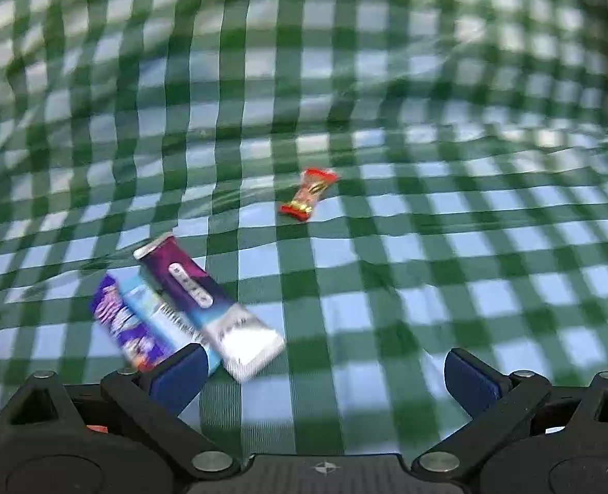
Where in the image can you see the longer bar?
(211,307)

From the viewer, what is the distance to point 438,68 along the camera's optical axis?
0.40 meters

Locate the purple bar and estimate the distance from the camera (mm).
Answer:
(123, 326), 245 mm

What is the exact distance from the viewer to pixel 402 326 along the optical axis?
0.829 feet

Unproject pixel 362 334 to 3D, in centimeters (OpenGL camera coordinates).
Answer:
(3.9, -5.8, -25.1)

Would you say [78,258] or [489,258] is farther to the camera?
[78,258]

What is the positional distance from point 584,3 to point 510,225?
16.13 inches

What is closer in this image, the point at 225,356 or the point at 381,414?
the point at 381,414

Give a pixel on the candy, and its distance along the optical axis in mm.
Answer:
(308, 195), 351 mm

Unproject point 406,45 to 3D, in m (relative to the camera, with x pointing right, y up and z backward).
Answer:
(0.112, 0.229, -0.383)

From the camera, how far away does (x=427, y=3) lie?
364 mm

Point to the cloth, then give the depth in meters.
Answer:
(434, 275), 0.282 meters

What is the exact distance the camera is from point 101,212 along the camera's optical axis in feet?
1.23

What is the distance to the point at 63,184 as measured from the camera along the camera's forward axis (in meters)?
0.39

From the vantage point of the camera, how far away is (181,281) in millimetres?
283

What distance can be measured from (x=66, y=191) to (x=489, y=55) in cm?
53.3

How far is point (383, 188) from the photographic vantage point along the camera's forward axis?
0.37 metres

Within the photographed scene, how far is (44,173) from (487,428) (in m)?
0.49

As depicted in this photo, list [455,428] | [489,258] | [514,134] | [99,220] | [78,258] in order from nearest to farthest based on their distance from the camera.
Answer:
[455,428], [489,258], [78,258], [99,220], [514,134]

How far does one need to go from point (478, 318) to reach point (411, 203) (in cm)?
13.6

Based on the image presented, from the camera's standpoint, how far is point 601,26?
37.8 cm
